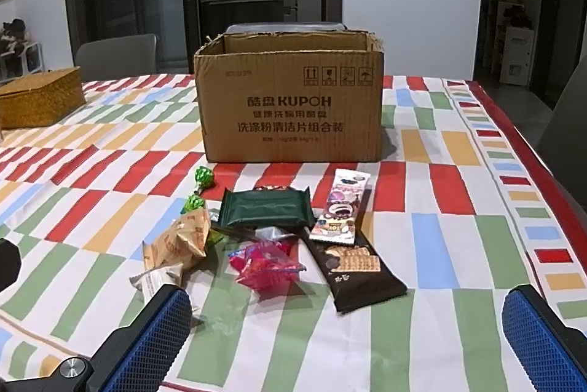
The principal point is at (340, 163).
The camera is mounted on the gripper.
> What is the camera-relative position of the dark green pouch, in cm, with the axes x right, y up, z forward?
(-9.0, -3.2, 36.2)
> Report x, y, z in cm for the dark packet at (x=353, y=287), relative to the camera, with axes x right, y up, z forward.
(0.5, -9.0, 29.4)
